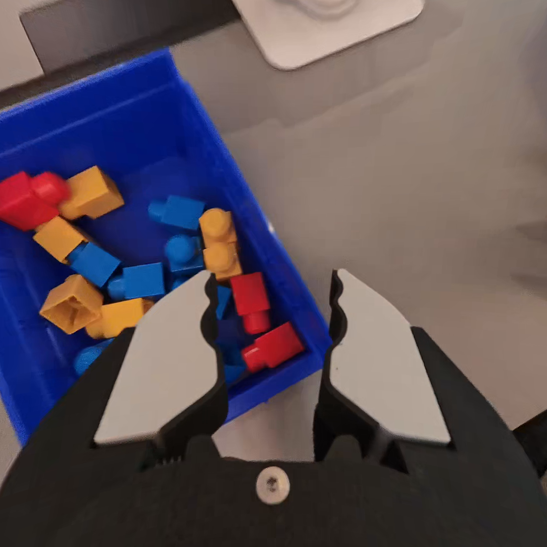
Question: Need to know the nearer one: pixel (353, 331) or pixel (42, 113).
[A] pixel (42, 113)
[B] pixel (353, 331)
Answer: B

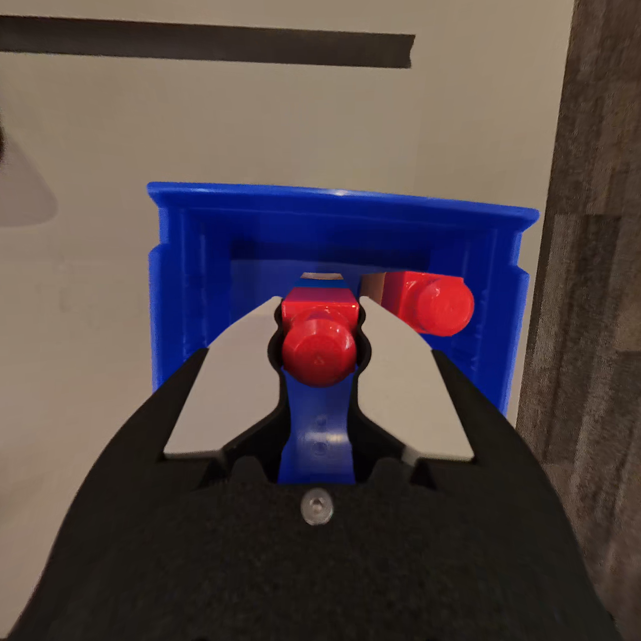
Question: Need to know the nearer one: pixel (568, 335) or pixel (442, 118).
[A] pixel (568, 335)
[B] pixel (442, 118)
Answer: B

